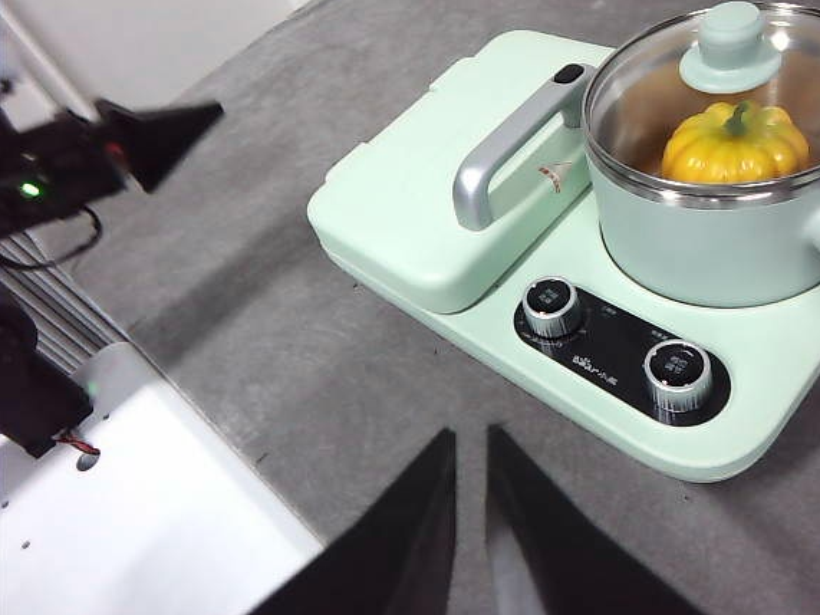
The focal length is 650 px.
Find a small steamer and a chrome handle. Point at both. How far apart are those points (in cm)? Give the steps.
Small steamer: at (715, 246), depth ≈ 33.2 cm
Chrome handle: at (500, 153), depth ≈ 40.4 cm
Gap across the image ≈ 12.4 cm
Depth gap = 40.4 - 33.2 = 7.2 cm
Total distance = √(gap across the image² + depth gap²) = √(12.4² + 7.2²) = 14.3 cm
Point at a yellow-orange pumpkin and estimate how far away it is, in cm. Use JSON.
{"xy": [733, 142], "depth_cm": 37.3}
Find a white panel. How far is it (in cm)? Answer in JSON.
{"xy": [157, 528], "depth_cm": 44.7}
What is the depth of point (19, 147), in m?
0.390
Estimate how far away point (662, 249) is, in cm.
35.4
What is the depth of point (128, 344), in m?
0.578
